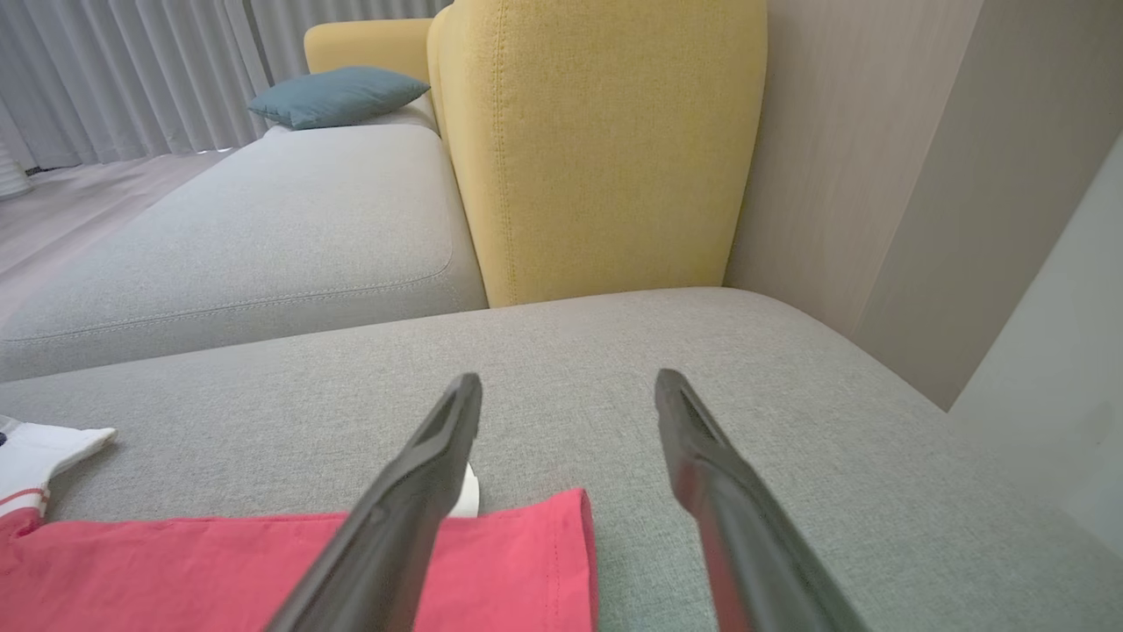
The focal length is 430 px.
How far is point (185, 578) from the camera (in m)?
0.173
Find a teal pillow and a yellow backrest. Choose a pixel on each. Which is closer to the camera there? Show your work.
Teal pillow: pixel (329, 99), depth ≈ 131.9 cm
Yellow backrest: pixel (598, 93), depth ≈ 39.1 cm
Depths: 39.1 < 131.9
Closer: yellow backrest
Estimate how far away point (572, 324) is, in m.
0.360
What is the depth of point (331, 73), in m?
1.468
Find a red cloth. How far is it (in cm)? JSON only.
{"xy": [189, 573], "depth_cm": 17.4}
